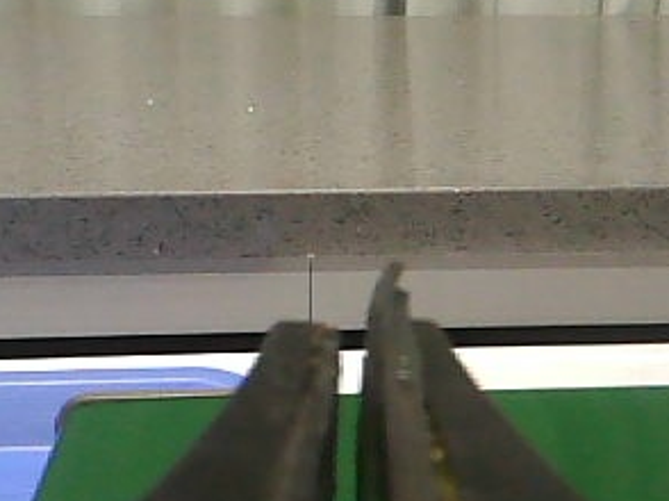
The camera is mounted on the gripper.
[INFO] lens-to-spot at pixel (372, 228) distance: 616mm
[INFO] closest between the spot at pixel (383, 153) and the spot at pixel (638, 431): The spot at pixel (638, 431)
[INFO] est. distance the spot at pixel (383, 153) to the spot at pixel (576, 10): 603mm
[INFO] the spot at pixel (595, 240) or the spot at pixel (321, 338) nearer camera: The spot at pixel (321, 338)
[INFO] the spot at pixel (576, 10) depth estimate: 1196mm
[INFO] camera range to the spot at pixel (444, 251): 624mm
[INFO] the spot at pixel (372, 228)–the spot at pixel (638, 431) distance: 230mm
